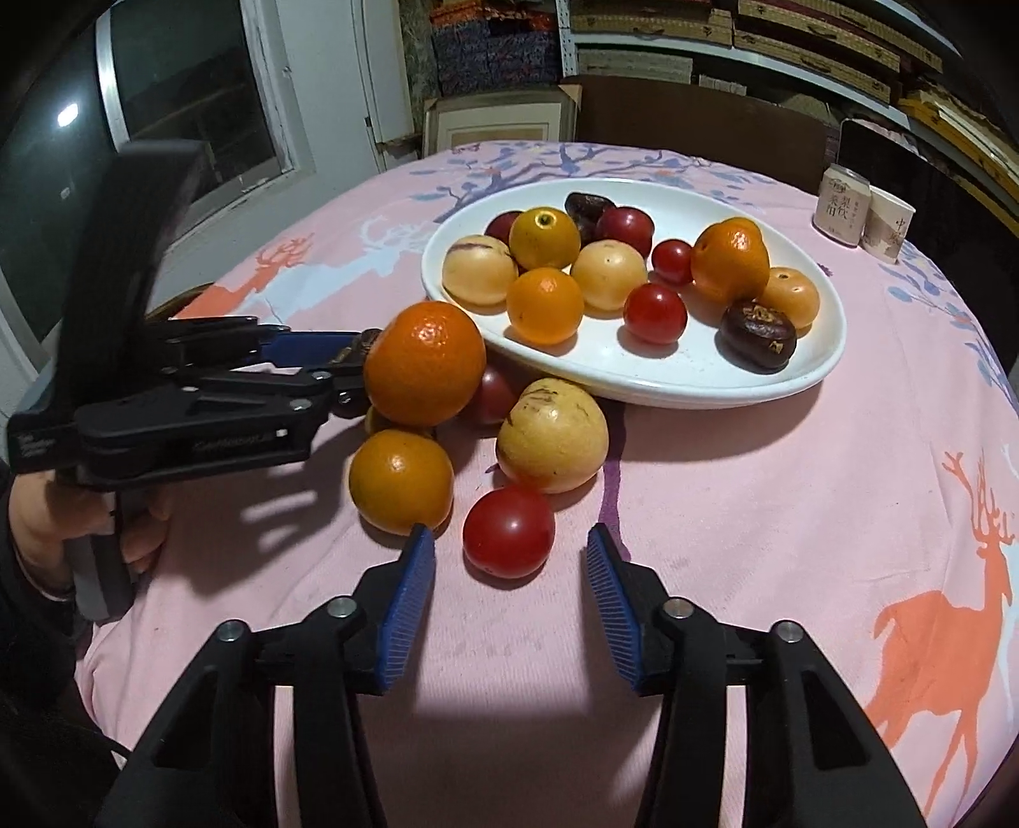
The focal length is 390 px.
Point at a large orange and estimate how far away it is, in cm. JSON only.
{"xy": [426, 364], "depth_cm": 12.0}
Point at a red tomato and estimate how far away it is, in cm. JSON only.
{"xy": [511, 527], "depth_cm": 11.7}
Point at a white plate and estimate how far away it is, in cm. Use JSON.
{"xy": [695, 375], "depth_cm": 16.8}
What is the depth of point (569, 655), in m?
0.109
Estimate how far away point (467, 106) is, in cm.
110.4
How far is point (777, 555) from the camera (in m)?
0.117
